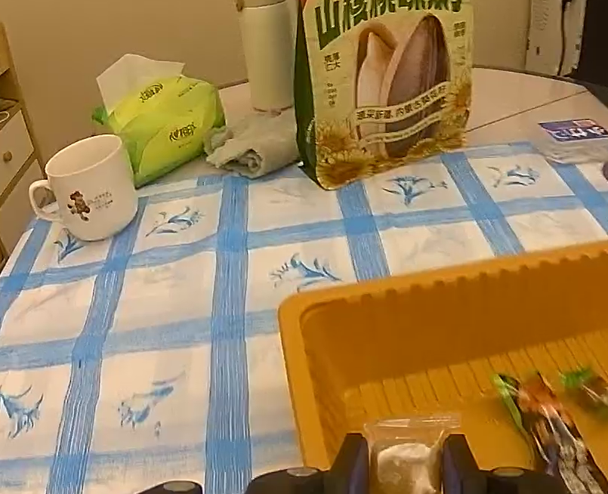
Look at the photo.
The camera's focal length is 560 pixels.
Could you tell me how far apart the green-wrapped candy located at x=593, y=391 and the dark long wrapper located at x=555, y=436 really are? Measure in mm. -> 54 millimeters.
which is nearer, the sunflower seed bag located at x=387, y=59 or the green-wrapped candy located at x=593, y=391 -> The green-wrapped candy.
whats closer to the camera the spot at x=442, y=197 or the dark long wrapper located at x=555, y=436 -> The dark long wrapper located at x=555, y=436.
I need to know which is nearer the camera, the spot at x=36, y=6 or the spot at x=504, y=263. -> The spot at x=504, y=263.
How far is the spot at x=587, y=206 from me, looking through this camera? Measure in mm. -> 507 millimeters.
